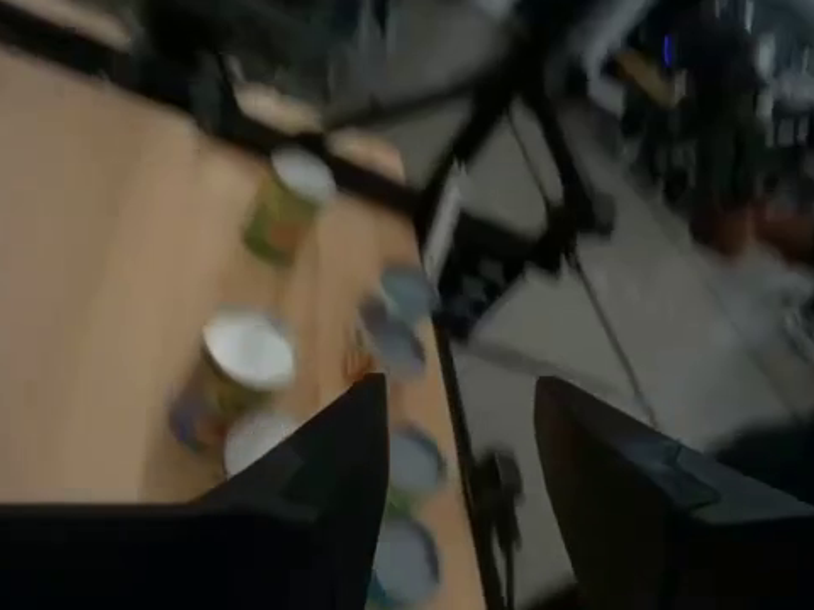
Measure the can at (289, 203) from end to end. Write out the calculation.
Physical size ≈ 11.7 cm
Edge pixels: (262, 258), (313, 157)
Size in pixels = sqrt((313 - 262)^2 + (258 - 157)^2) = 113 px
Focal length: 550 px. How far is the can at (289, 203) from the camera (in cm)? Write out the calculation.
Depth = focal length * physical size / size in pixels = 550 * 11.7 / 113 = 56.9 cm
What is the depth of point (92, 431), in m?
0.366
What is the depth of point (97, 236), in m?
0.470
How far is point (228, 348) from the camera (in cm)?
35.3
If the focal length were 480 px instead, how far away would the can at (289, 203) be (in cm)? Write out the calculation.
Depth = focal length * physical size / size in pixels = 480 * 11.7 / 113 = 49.7 cm
